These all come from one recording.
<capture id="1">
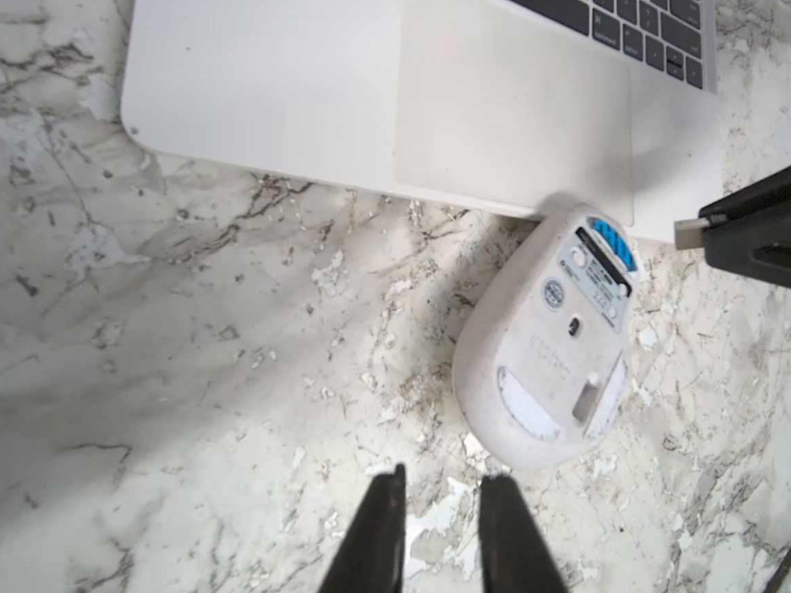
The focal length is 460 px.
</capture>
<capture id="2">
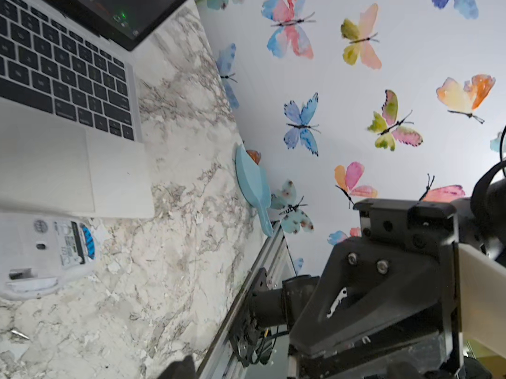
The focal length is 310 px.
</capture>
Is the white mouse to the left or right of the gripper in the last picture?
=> left
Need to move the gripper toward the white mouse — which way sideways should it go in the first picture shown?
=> right
